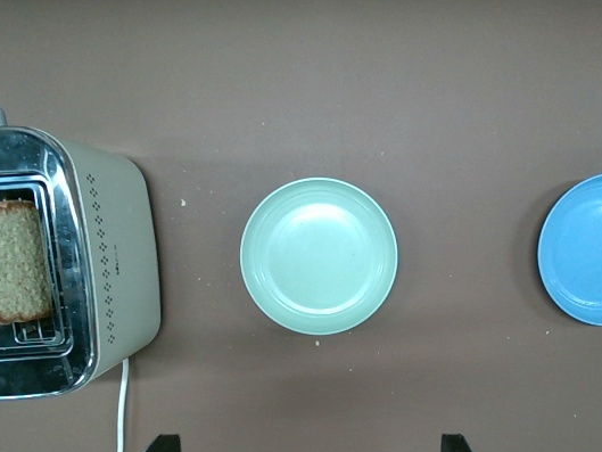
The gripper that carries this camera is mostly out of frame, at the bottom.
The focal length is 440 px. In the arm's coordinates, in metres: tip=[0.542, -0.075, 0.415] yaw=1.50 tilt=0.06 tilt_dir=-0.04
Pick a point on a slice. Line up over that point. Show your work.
Slice: pixel (11, 284)
Going straight down, the gripper lands at: (332, 277)
Offset right in the picture ≈ -0.273 m
Offset up in the picture ≈ 0.031 m
Picture right, in the arm's axes = (cos(yaw), sin(yaw)) = (cos(1.50), sin(1.50)) = (0.071, 0.997)
Picture up, in the arm's axes = (-sin(yaw), cos(yaw)) = (-0.997, 0.071)
Move = offset right × picture right + offset up × picture up = -0.273 × (0.071, 0.997) + 0.031 × (-0.997, 0.071) = (-0.050, -0.270) m
Target = tip + move = (0.542, -0.075) + (-0.050, -0.270) = (0.492, -0.345) m
Length of the move = √((-0.050)² + (-0.270)²) = 0.275 m
Lined up before moving (within 0.02 m)? 0.275 ≥ 0.02, so no
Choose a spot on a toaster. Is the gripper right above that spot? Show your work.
Toaster: pixel (88, 191)
Going straight down, the gripper lands at: (332, 277)
Offset right in the picture ≈ -0.224 m
Offset up in the picture ≈ 0.109 m
Picture right, in the arm's axes = (cos(yaw), sin(yaw)) = (cos(1.50), sin(1.50)) = (0.071, 0.997)
Picture up, in the arm's axes = (-sin(yaw), cos(yaw)) = (-0.997, 0.071)
Move = offset right × picture right + offset up × picture up = -0.224 × (0.071, 0.997) + 0.109 × (-0.997, 0.071) = (-0.125, -0.216) m
Target = tip + move = (0.542, -0.075) + (-0.125, -0.216) = (0.417, -0.291) m
Length of the move = √((-0.125)² + (-0.216)²) = 0.250 m
Lined up (within 0.02 m)? 0.250 ≥ 0.02, so no
